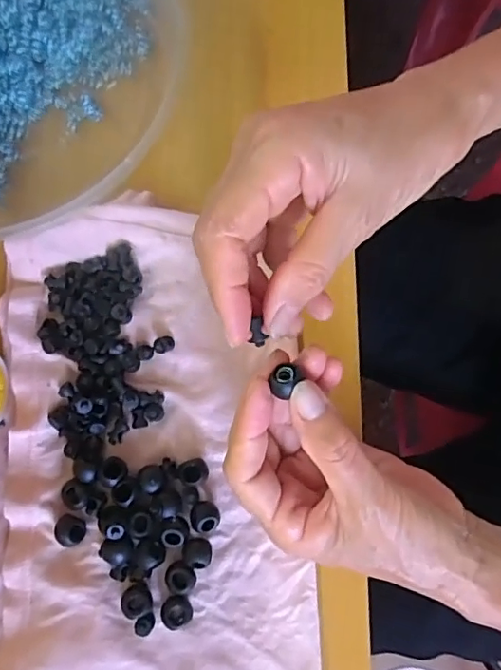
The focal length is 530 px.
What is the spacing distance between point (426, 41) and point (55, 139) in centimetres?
57.5

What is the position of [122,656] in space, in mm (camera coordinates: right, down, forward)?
(-65, 161, 259)

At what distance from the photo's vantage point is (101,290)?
28.5cm

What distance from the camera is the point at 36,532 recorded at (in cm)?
27.2

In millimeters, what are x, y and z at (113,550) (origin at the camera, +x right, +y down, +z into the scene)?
(-71, 110, 265)

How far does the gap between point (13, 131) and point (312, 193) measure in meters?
0.205

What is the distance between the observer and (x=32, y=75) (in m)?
0.316

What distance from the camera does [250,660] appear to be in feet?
0.868

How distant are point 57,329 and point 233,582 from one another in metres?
0.164

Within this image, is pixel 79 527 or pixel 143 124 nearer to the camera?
pixel 79 527

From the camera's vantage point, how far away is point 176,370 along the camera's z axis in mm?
293

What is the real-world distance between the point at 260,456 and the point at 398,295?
0.273 metres

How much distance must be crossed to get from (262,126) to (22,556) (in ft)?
0.777

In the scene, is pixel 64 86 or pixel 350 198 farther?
pixel 64 86

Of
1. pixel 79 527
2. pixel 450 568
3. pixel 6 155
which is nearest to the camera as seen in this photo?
pixel 450 568

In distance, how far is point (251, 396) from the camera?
0.225m

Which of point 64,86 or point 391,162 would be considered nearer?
point 391,162

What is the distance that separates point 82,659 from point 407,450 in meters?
0.393

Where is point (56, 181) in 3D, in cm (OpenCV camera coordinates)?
(-11.8, -9.1, 31.6)

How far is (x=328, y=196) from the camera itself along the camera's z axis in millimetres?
213

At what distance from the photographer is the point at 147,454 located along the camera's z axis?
28.3 centimetres

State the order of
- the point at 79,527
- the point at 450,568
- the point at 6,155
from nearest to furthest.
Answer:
the point at 450,568
the point at 79,527
the point at 6,155

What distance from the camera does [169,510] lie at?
269 mm
